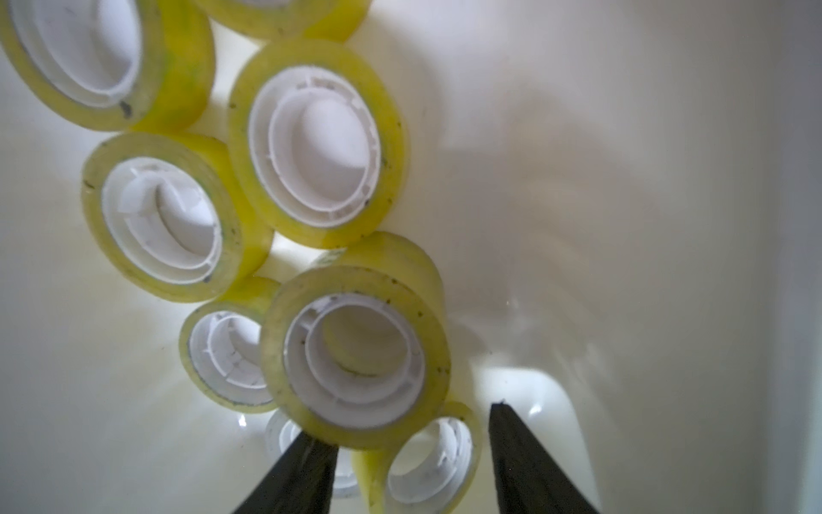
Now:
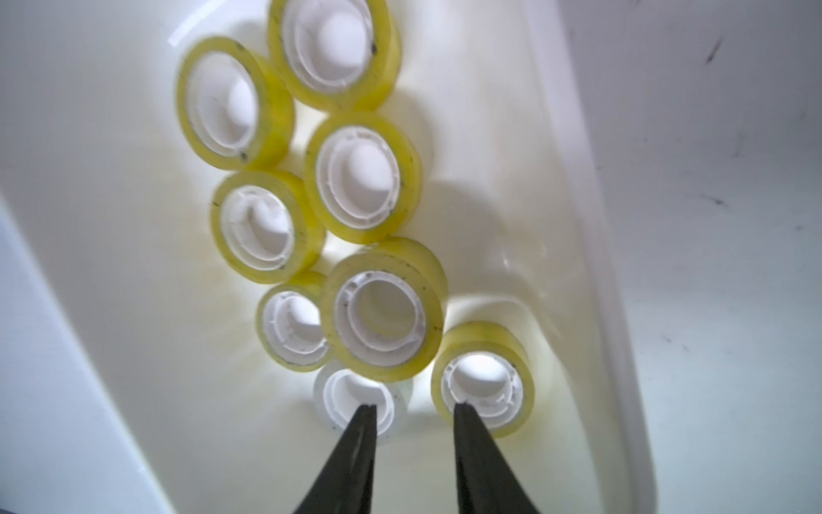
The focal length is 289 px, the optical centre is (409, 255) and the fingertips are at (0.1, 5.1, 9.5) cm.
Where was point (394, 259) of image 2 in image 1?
[373, 274]
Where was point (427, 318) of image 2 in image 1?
[427, 355]
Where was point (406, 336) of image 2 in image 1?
[396, 378]
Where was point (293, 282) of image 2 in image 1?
[229, 298]
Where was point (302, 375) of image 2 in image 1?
[254, 415]
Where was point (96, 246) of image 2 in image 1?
out of view
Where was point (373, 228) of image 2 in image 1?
[340, 226]
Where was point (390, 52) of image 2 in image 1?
out of view
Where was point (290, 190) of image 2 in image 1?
[210, 165]
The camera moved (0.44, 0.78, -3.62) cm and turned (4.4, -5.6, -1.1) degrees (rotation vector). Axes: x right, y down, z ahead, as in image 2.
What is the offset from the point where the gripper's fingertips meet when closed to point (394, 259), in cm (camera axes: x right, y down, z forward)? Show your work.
Same point in image 1: (373, 274)
Lens distortion: small
With the camera's turn undone = (373, 274) rotated by (-4.4, 5.6, 1.1) degrees = (401, 296)
Shift in y = 296 - 259 = 37 px
Pixels from centre = 296 - 255 = 41 px
Depth = (focal length * move down - pixels from centre * move ahead) / shift = (289 * 0.78 - 41 * (-3.62)) / 37 = (225.42 - (-148.42)) / 37 = 373.84 / 37 = 10.1 cm
Right of the camera = (x - centre x) * depth / focal length = (394 - 409) * 10.1 / 289 = -0.5 cm
Down from the camera = (y - centre y) * depth / focal length = (259 - 255) * 10.1 / 289 = 0.1 cm
Offset = (right, down, depth) - fingertips = (-0.5, 0.1, 10.1) - (0.1, 5.1, 9.5) = (-0.6, -5.0, 0.6) cm
Between the fingers? no
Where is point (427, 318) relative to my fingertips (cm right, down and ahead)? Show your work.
Same point in image 1: (427, 355)
Lens distortion: small
With the camera's turn undone = (427, 355) rotated by (-4.4, 5.6, 1.1) degrees = (454, 382)
Shift in y = 382 - 318 = 64 px
Pixels from centre = 382 - 255 = 127 px
Depth = (focal length * move down - pixels from centre * move ahead) / shift = (289 * 0.78 - 127 * (-3.62)) / 64 = (225.42 - (-459.74)) / 64 = 685.16 / 64 = 10.7 cm
Right of the camera = (x - centre x) * depth / focal length = (427 - 409) * 10.7 / 289 = 0.7 cm
Down from the camera = (y - centre y) * depth / focal length = (318 - 255) * 10.7 / 289 = 2.3 cm
Offset = (right, down, depth) - fingertips = (0.7, 2.3, 10.7) - (0.1, 5.1, 9.5) = (0.6, -2.8, 1.2) cm
Between the fingers? no
